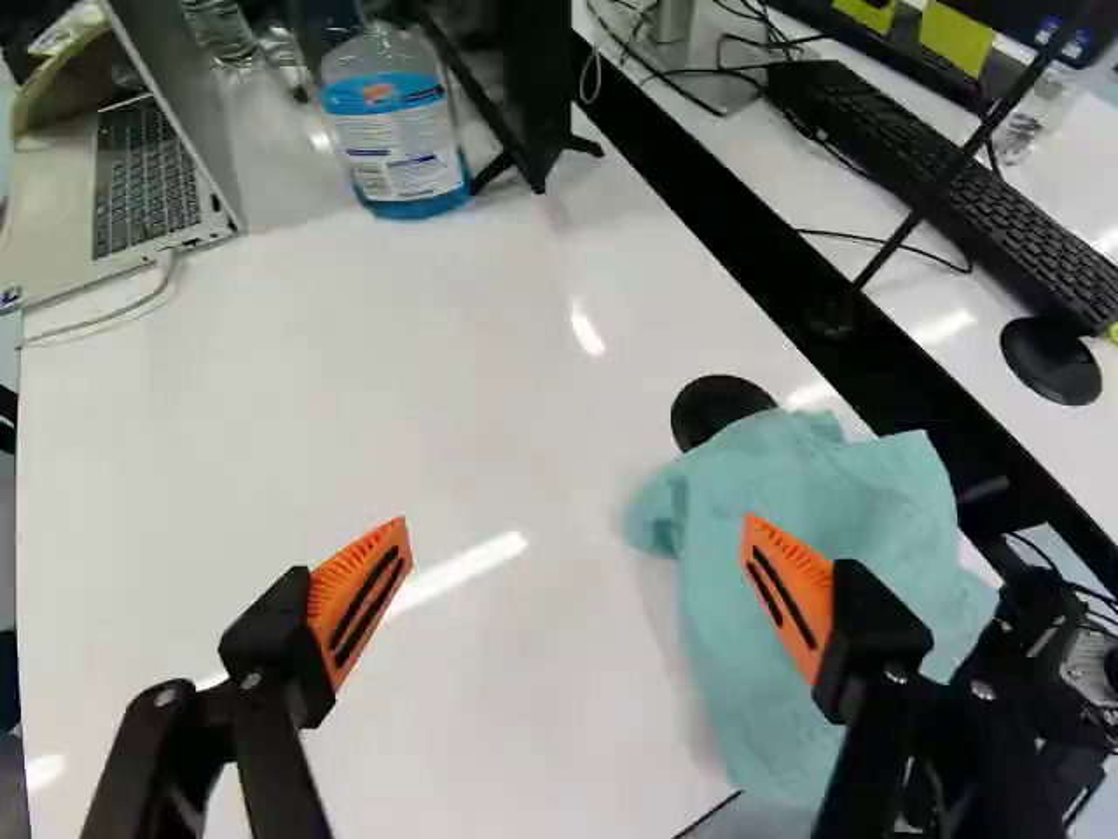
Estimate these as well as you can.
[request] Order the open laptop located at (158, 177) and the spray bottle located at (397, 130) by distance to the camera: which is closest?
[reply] The spray bottle.
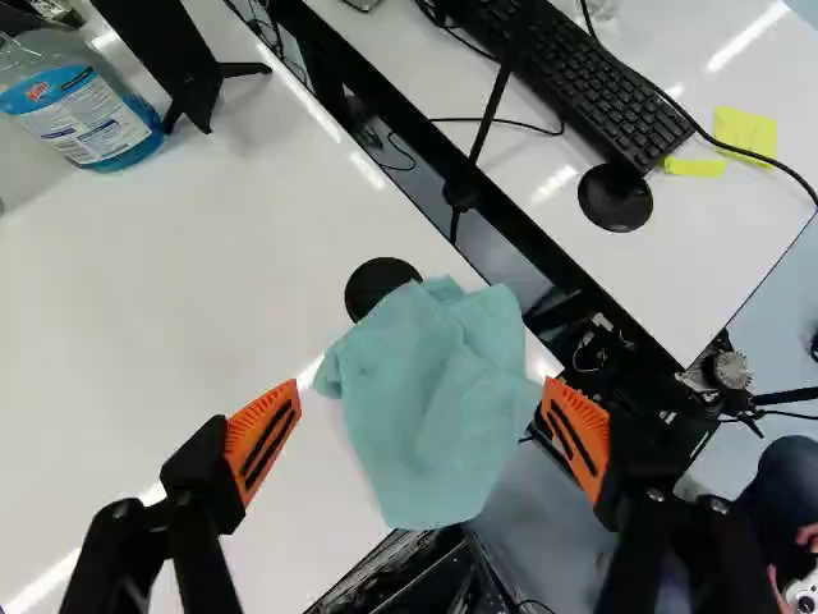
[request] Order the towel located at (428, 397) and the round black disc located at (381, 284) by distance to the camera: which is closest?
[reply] The towel.
